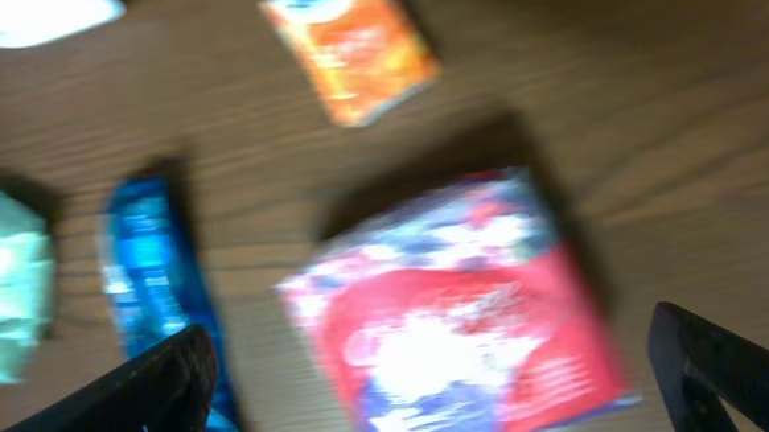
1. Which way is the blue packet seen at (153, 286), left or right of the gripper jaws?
Should be left.
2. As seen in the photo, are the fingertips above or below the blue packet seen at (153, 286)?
The fingertips appear below the blue packet seen at (153, 286) in the photo.
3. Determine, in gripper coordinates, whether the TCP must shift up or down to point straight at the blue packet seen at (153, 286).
Go down.
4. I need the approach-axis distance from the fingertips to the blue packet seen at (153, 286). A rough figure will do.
It's 13 centimetres.
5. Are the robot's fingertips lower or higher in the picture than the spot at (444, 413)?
In the picture, the robot's fingertips appear higher than the spot at (444, 413).
